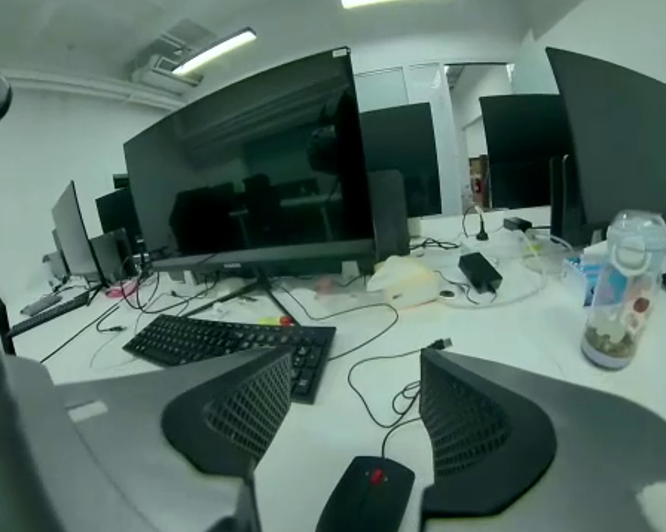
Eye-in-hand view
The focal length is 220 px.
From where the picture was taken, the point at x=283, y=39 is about 2093 mm away.
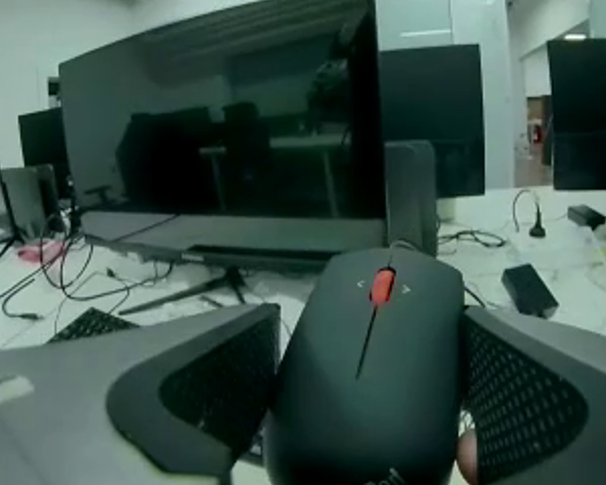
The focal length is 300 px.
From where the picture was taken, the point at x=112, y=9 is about 2709 mm away.
